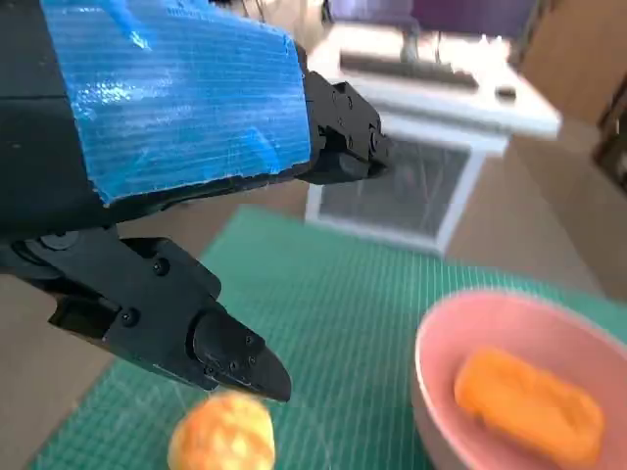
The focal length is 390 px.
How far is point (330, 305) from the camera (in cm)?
43.6
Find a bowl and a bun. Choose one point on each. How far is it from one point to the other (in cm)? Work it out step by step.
Bowl: at (441, 392), depth ≈ 32.5 cm
Bun: at (221, 434), depth ≈ 26.1 cm
Gap across the image ≈ 17.2 cm
Depth gap = 32.5 - 26.1 = 6.4 cm
Straight-line distance = √(gap across the image² + depth gap²) = √(17.2² + 6.4²) = 18.4 cm
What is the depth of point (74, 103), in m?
0.051
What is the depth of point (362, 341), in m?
0.402
